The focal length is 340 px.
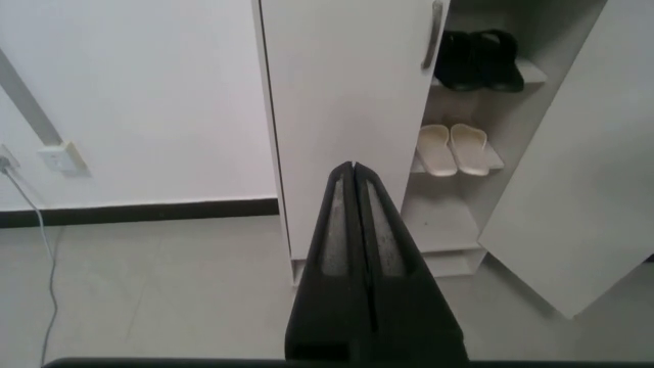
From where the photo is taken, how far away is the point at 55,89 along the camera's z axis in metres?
0.86

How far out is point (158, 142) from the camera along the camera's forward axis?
99.8 centimetres

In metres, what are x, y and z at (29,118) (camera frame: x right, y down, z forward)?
(-0.797, -0.189, 0.897)

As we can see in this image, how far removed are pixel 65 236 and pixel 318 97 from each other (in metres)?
1.14

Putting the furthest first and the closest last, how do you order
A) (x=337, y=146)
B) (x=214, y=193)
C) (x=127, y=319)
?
(x=214, y=193) > (x=127, y=319) > (x=337, y=146)

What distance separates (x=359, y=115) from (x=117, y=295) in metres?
0.95

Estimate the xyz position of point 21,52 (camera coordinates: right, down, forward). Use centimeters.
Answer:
(-72.6, -32.5, 79.9)

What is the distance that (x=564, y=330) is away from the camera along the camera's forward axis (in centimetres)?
96.2

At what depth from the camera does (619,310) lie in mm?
1000

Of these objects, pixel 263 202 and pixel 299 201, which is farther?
pixel 263 202

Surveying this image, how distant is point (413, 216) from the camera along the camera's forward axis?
1043 mm

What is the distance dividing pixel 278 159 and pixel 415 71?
0.30m

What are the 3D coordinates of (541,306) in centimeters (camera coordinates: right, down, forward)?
(66.7, 36.3, 101.2)

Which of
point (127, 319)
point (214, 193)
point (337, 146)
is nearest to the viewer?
point (337, 146)

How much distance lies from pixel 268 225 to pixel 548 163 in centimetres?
87.2

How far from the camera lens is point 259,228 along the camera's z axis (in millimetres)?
1202

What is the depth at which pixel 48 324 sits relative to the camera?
97.7 centimetres

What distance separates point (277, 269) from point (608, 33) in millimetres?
986

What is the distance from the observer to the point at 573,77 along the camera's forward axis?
1.985ft

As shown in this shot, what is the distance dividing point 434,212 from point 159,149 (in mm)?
875

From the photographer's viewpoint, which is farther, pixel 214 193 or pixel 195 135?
pixel 214 193

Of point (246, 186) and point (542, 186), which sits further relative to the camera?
point (246, 186)

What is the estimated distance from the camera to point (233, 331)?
0.97m
